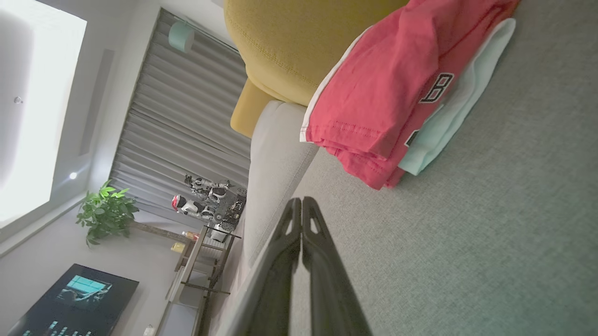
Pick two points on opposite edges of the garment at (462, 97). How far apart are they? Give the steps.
Physical span: about 12.4 cm
Endpoints: (407, 171), (515, 26)
Span in the image = sqrt((515 - 407)^2 + (171 - 26)^2) = 181 px
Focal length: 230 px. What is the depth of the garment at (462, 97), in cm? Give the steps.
Distance = focal length * physical span / span in the image = 230 * 12.4 / 181 = 15.8 cm
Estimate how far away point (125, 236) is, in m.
3.225
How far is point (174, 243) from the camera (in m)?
3.522
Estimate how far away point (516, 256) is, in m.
0.115
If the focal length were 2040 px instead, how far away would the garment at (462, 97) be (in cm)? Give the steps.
Distance = focal length * physical span / span in the image = 2040 * 12.4 / 181 = 139.8 cm
